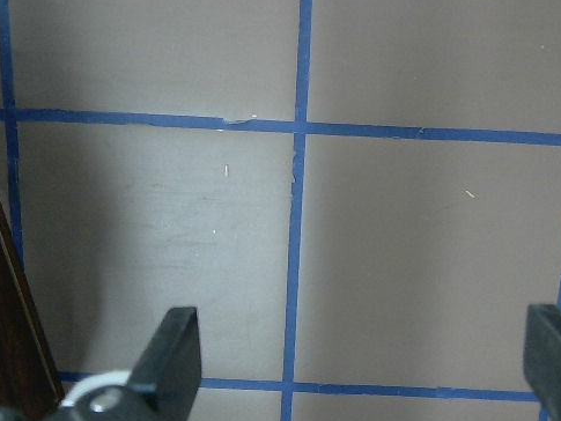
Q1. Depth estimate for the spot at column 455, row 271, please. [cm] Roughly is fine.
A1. 46 cm.

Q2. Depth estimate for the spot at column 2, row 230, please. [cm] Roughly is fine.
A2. 47 cm.

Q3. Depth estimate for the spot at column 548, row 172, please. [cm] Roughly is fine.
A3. 43 cm.

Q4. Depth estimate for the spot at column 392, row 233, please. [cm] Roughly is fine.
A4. 45 cm.

